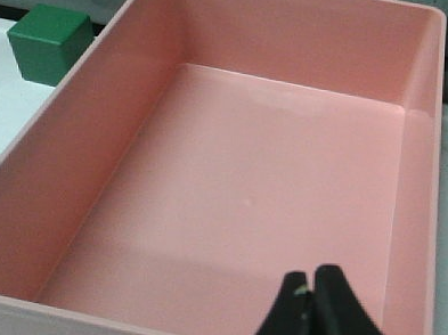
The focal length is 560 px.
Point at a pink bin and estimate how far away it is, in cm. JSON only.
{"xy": [239, 137], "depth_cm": 47.4}
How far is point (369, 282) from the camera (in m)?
0.392
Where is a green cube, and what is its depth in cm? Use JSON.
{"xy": [53, 35], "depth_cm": 46.8}
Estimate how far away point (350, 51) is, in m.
0.495
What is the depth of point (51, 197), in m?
0.355
